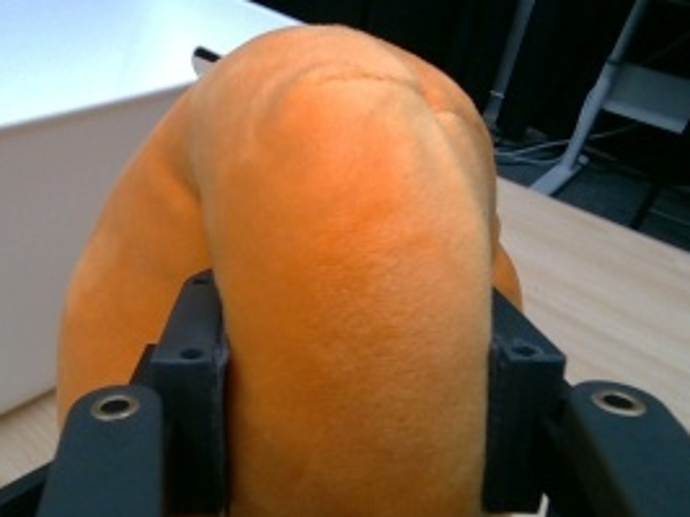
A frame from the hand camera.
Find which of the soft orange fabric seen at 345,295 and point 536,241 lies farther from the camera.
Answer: point 536,241
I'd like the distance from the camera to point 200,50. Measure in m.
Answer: ~0.363 meters
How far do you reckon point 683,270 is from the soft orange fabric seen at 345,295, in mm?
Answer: ~448 millimeters
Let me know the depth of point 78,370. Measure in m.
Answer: ~0.114 meters
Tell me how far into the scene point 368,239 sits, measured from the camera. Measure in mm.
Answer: ~67 millimeters
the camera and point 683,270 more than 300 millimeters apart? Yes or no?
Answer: yes
